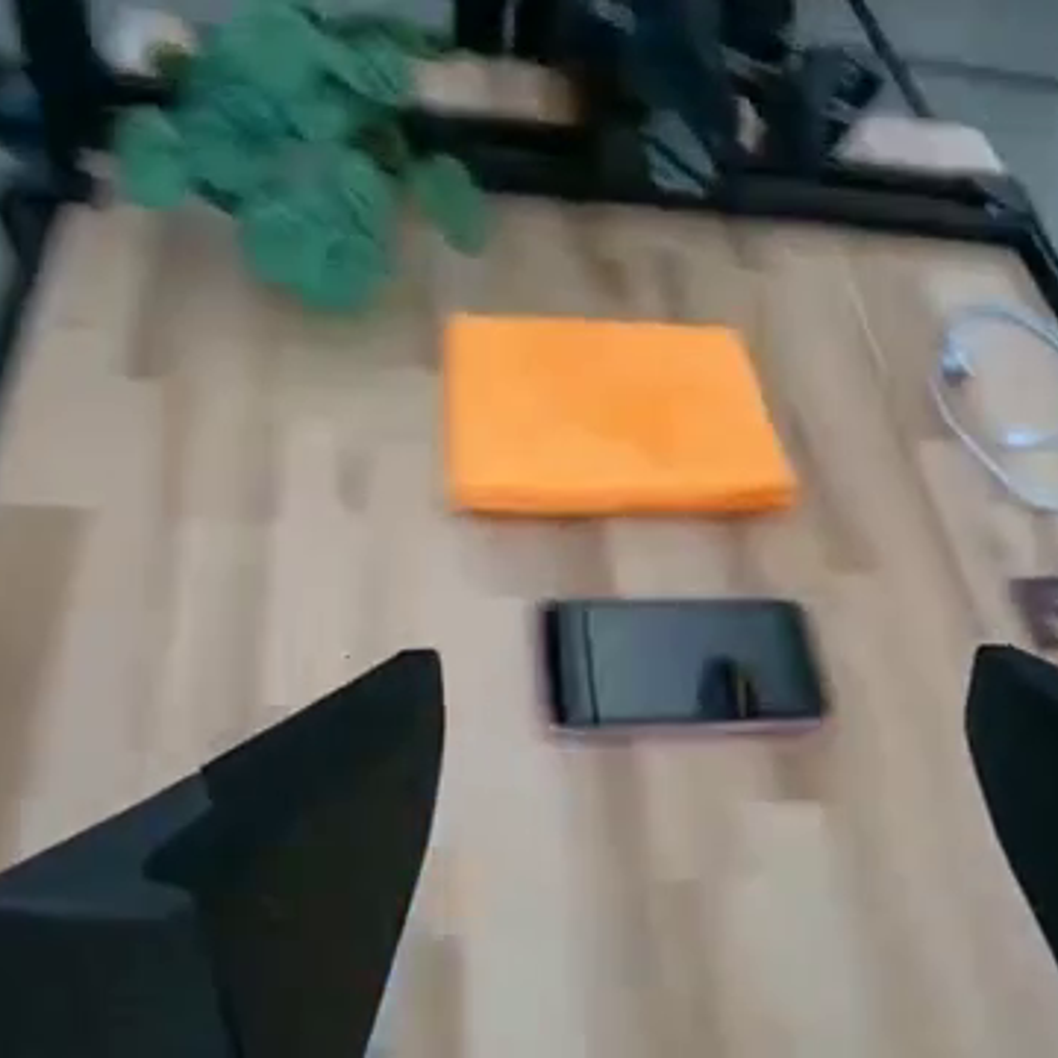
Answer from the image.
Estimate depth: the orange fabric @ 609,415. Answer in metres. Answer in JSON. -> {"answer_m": 0.569}
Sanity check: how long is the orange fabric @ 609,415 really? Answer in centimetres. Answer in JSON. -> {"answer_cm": 19.7}
